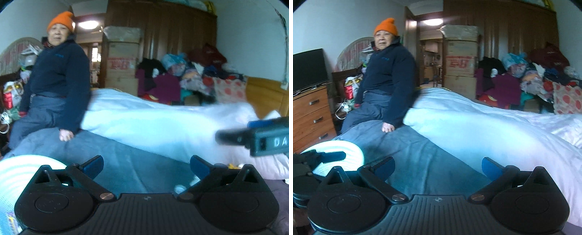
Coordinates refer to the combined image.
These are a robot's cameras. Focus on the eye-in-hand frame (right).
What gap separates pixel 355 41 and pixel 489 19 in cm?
219.9

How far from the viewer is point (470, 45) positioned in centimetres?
159.4

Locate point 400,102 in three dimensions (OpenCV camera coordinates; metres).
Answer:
(-0.230, -0.131, 0.820)

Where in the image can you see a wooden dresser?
[309, 115]

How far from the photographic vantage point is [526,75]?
135.7 cm

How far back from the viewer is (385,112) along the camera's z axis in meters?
0.81

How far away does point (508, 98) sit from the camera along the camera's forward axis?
1.49 m

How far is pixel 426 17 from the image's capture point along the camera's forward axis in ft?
7.88

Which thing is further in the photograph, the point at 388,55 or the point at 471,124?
the point at 388,55

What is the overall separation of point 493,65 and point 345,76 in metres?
2.10

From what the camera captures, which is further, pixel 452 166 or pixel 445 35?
pixel 445 35

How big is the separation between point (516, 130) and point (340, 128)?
1.89m

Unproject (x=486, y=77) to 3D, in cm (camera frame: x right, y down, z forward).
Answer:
(61.0, -58.0, 155.2)

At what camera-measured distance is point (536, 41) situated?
4.479 feet

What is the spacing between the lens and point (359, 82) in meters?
1.55

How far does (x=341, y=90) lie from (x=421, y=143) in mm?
1654

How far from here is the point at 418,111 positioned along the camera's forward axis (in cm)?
80.3

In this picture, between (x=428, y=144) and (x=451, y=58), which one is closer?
(x=428, y=144)
